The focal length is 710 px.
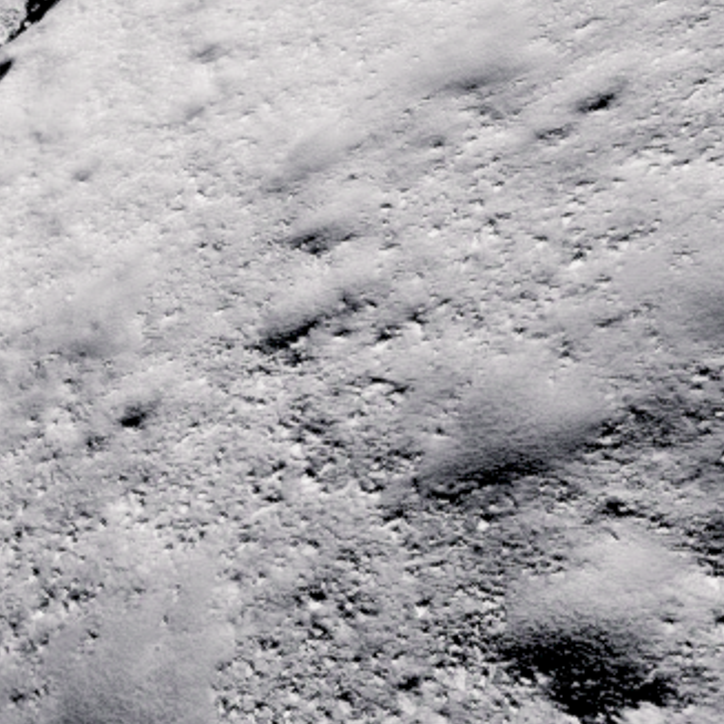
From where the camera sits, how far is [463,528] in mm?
3397

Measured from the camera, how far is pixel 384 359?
4.62 m

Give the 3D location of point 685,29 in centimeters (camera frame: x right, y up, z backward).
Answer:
(230, 231, -530)

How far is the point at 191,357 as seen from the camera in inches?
224

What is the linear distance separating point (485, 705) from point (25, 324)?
6.41 meters

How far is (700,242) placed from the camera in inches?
156

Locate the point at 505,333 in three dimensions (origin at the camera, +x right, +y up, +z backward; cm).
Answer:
(87, 15, -428)

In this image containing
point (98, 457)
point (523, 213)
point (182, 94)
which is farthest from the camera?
point (182, 94)

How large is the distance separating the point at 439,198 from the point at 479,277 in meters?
1.07

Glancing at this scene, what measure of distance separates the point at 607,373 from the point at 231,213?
14.4ft

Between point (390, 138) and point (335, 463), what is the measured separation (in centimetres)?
341

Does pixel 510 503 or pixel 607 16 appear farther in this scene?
pixel 607 16

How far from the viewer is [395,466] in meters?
3.95

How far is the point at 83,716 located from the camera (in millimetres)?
3776

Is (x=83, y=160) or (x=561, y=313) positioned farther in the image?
(x=83, y=160)

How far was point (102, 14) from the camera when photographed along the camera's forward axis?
426 inches

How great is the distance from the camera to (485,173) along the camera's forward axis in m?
5.42

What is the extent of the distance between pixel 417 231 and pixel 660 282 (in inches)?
77.9

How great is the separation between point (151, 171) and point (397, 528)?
5.82 metres

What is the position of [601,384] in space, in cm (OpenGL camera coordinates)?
(124, -13, -362)

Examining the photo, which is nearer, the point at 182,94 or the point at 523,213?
the point at 523,213

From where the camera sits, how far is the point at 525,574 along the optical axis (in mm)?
3040

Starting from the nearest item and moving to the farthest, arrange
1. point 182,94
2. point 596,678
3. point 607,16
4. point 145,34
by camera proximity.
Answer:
point 596,678 < point 607,16 < point 182,94 < point 145,34
